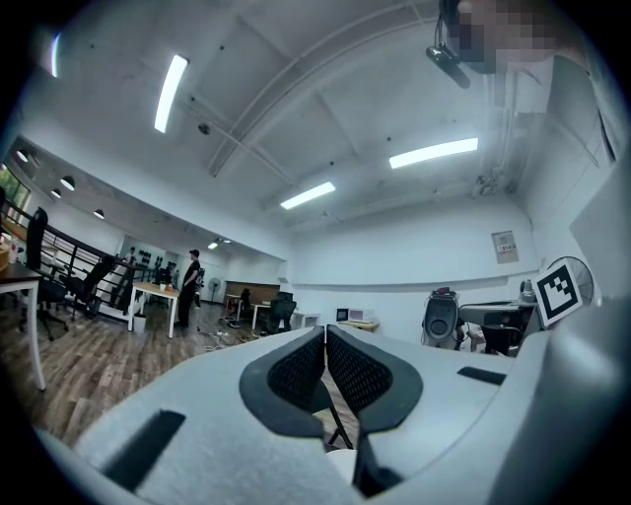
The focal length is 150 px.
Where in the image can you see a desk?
(158, 293)

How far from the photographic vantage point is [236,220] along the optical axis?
3.197 metres

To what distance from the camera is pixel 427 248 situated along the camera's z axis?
2349mm

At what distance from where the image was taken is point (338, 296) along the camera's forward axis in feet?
10.728

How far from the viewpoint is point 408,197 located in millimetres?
2490

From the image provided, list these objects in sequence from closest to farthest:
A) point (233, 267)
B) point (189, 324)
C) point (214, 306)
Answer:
1. point (189, 324)
2. point (214, 306)
3. point (233, 267)

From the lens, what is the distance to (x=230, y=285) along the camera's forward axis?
560.2 centimetres

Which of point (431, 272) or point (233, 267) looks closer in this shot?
point (431, 272)

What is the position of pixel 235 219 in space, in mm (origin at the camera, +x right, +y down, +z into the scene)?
(-1987, -799, 3180)

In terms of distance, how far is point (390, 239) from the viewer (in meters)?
2.808

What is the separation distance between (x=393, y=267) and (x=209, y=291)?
6.216 m

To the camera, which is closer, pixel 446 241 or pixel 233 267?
pixel 446 241

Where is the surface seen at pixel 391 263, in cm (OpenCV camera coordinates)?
(136.8, 19.8, 267.9)

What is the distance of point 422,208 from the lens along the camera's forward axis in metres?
2.545

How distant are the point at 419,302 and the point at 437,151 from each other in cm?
231.9

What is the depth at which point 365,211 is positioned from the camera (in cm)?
313.0

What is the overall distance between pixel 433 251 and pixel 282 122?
10.766ft

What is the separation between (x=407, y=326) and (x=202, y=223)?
4.404 m
